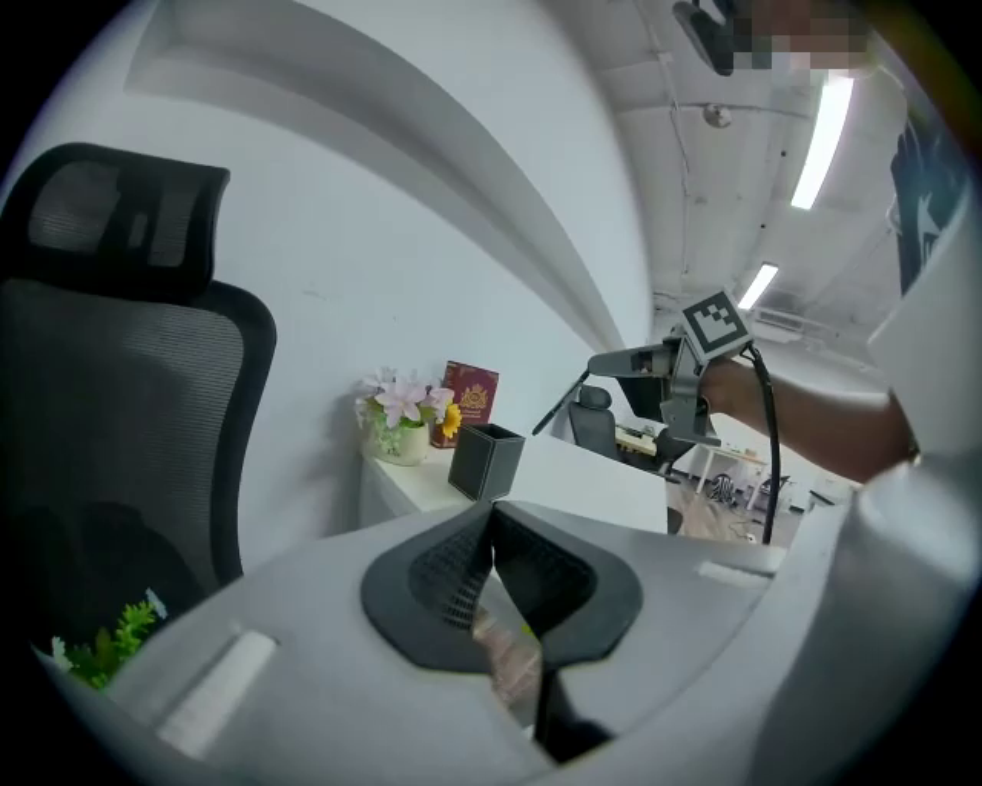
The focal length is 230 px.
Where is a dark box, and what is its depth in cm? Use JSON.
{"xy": [488, 452], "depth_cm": 35.5}
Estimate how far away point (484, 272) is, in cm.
64.8
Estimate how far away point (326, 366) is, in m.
0.39
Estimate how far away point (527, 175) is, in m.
0.46
